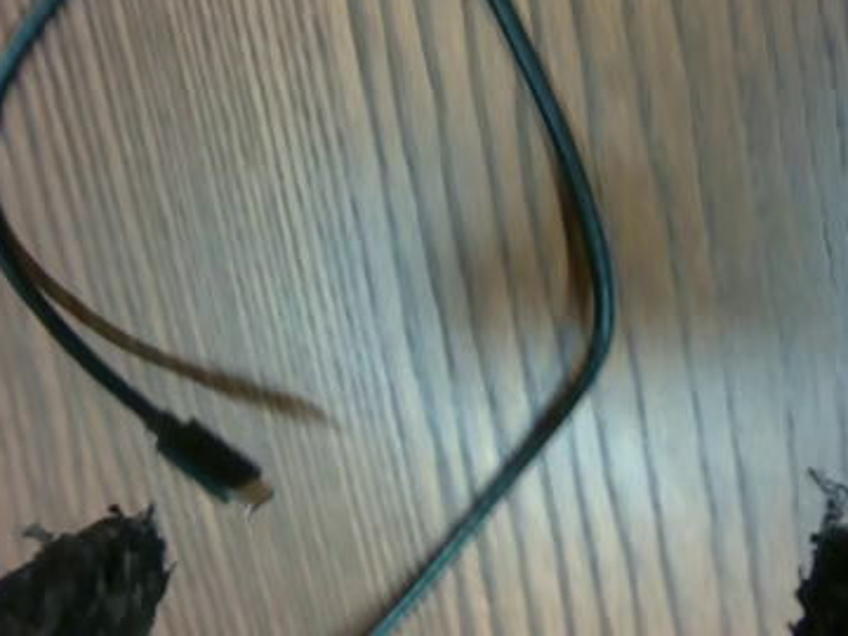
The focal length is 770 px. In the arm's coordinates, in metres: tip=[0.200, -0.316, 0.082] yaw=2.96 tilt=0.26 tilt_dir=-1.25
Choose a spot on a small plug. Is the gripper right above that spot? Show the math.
Small plug: at (222, 472)
Spot straight below the gripper: (539, 358)
Error right in the picture ~ -0.083 m
Error up in the picture ~ -0.036 m
Picture right, in the arm's axes = (cos(yaw), sin(yaw)) = (cos(2.96), sin(2.96)) = (-0.984, 0.181)
Picture up, in the arm's axes = (-sin(yaw), cos(yaw)) = (-0.181, -0.984)
Move = error right * picture right + error up * picture up = -0.083 * (-0.984, 0.181) + (-0.036) * (-0.181, -0.984) = (0.088, 0.020) m
Target = tip + move = (0.200, -0.316) + (0.088, 0.020) = (0.288, -0.296) m
Length of the move = sqrt(0.088**2 + 0.020**2) = 0.090 m
Lined up (within 0.02 m)? 0.090 >= 0.02, so no
